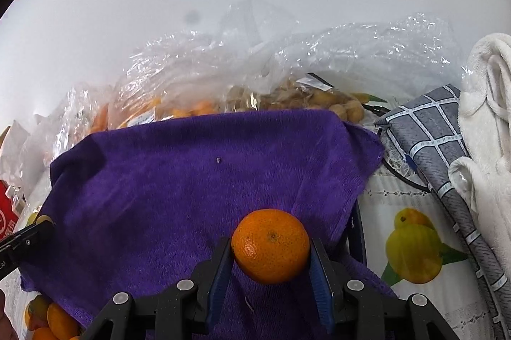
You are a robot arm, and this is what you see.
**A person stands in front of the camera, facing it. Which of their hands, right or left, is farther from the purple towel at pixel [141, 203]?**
Left.

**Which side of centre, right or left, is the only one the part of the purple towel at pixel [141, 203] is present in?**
Left.

